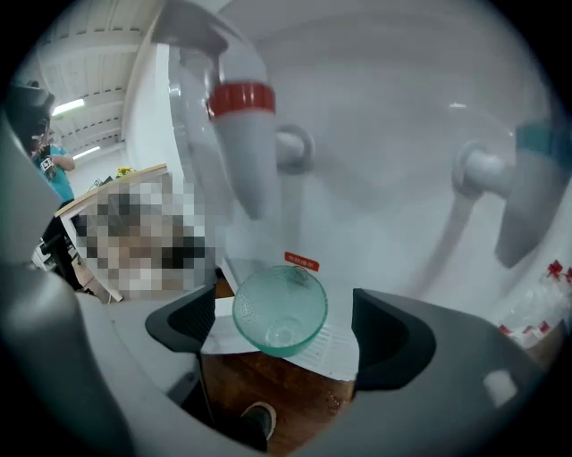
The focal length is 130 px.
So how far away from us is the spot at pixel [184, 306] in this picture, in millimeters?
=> Roughly 45 millimeters.
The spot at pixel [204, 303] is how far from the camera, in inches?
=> Depth: 2.3 inches.
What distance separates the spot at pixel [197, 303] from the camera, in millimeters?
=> Roughly 54 millimeters.
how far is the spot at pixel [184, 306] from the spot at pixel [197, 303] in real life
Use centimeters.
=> Looks like 1.0 centimeters.
